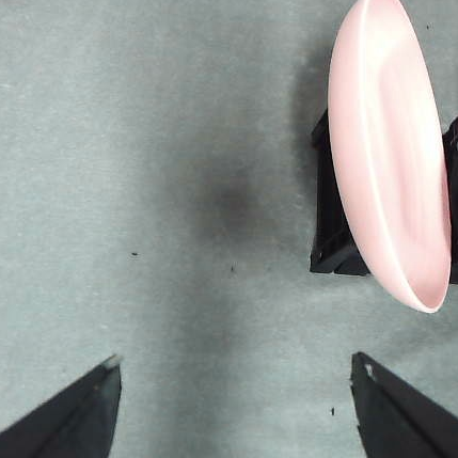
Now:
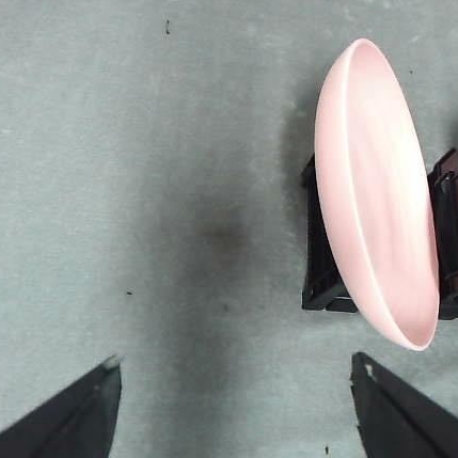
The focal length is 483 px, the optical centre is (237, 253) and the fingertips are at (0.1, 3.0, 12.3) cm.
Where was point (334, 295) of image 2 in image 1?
[343, 258]
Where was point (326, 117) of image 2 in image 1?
[340, 74]
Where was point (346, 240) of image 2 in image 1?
[361, 205]
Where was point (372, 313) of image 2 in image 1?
[383, 273]
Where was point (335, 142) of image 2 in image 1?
[349, 100]
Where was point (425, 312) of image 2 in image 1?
[436, 275]
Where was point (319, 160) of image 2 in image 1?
[333, 120]
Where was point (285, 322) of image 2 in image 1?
[293, 285]
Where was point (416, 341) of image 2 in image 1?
[426, 304]
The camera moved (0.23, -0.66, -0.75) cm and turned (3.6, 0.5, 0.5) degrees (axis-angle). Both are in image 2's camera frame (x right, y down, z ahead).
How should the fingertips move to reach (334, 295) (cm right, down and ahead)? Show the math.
In image 1: (343, 258)
Lens distortion: small, but the shift is too small to rely on once the turn is undone
Estimated depth ≈ 33.4 cm
Right of the camera = (x - centre x) × depth / focal length = (334 - 237) × 33.4 / 483 = 6.7 cm
Down from the camera = (y - centre y) × depth / focal length = (295 - 253) × 33.4 / 483 = 2.9 cm
From the fingertips = (right, down, depth) - fingertips = (6.7, 2.9, 33.4) - (0.1, 3.0, 12.3) = (6.6, -0.1, 21.1) cm
Is that point where the fingertips would close? no
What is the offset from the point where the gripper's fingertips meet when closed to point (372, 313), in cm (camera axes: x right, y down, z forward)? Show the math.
In image 1: (383, 273)
Lens distortion: small
Corrected for the turn = (383, 273) rotated by (-3.6, -0.5, -0.5) degrees = (379, 302)
Shift in y = 302 - 313 = -11 px
Pixels from centre = 302 - 253 = 49 px
Depth = (focal length × move down - pixels from centre × move ahead) / shift = (483 × (-0.66) - 49 × (-0.75)) / (-11) = (-318.78 - (-36.75)) / (-11) = -282.03 / (-11) = 25.6 cm
Right of the camera = (x - centre x) × depth / focal length = (372 - 237) × 25.6 / 483 = 7.2 cm
Down from the camera = (y - centre y) × depth / focal length = (313 - 253) × 25.6 / 483 = 3.2 cm
From the fingertips = (right, down, depth) - fingertips = (7.2, 3.2, 25.6) - (0.1, 3.0, 12.3) = (7.1, 0.2, 13.3) cm
Is that point where the fingertips would close? no
